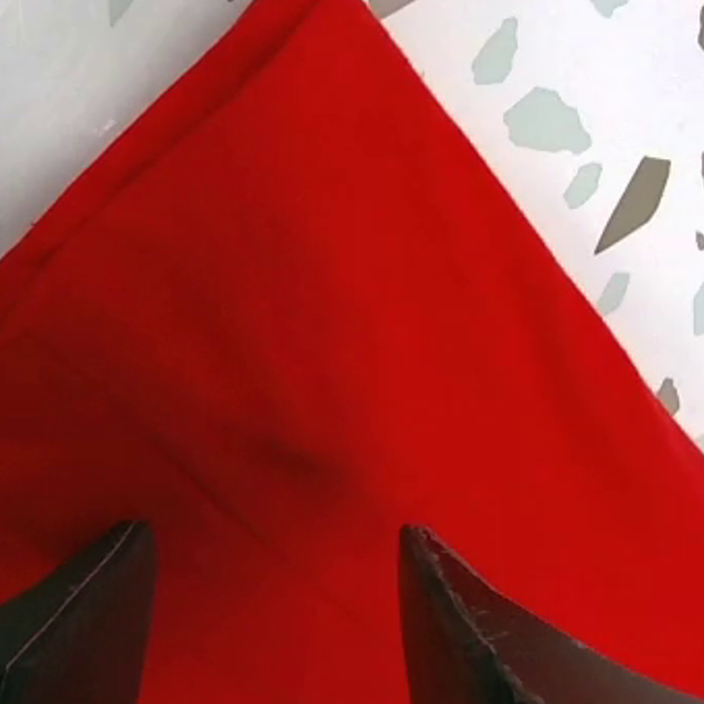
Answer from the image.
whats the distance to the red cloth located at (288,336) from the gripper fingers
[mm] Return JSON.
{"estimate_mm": 39}
